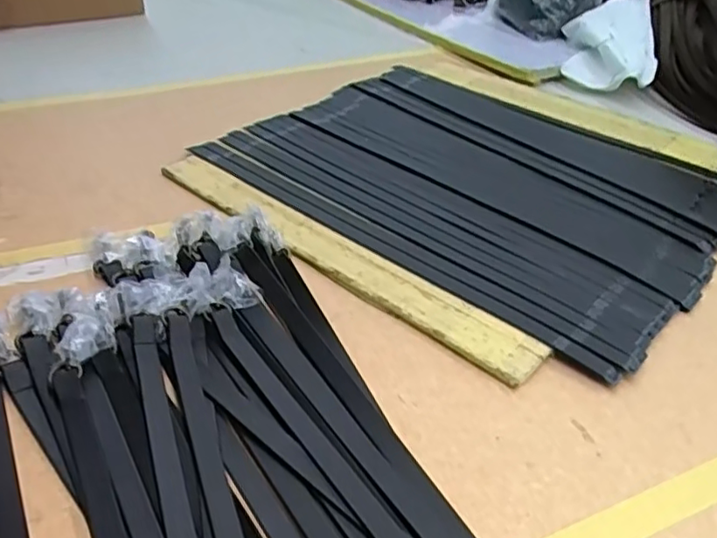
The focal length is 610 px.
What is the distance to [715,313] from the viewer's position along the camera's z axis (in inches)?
20.57

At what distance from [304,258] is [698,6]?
849 mm

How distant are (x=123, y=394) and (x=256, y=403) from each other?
90mm

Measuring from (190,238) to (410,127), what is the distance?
0.334m

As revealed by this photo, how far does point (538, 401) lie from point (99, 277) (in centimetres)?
36.7

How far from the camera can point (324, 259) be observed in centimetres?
54.8

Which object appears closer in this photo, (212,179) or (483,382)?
(483,382)

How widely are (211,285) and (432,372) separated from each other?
7.24 inches

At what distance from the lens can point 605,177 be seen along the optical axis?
68.0 centimetres

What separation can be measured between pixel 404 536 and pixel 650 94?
2.629 ft

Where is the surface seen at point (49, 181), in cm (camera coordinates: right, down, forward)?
(-31.5, -9.0, 62.3)

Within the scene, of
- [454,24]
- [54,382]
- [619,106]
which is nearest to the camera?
[54,382]

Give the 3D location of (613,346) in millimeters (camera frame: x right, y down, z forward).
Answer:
(197, 60, 473)

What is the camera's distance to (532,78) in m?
0.942

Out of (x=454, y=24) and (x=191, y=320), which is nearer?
(x=191, y=320)

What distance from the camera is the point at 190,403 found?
41.2cm

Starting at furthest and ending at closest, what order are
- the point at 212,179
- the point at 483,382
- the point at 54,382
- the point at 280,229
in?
the point at 212,179, the point at 280,229, the point at 483,382, the point at 54,382

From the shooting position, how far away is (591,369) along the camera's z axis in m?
0.460

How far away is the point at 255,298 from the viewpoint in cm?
48.5

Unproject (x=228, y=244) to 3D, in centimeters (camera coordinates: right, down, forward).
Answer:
(-11.6, -2.2, 54.7)

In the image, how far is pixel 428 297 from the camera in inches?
20.32

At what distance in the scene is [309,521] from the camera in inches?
13.81

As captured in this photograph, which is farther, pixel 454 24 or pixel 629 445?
pixel 454 24
